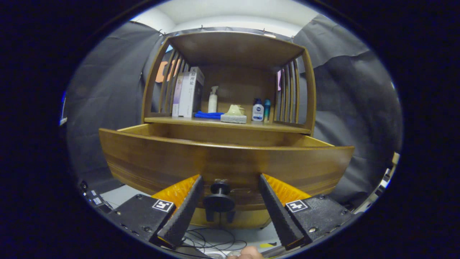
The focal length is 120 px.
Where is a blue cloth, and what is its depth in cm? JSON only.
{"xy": [213, 115], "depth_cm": 49.8}
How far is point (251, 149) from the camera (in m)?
0.137
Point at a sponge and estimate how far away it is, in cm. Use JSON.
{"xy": [234, 119], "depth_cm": 31.1}
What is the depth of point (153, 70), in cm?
28.3
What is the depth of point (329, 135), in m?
0.685
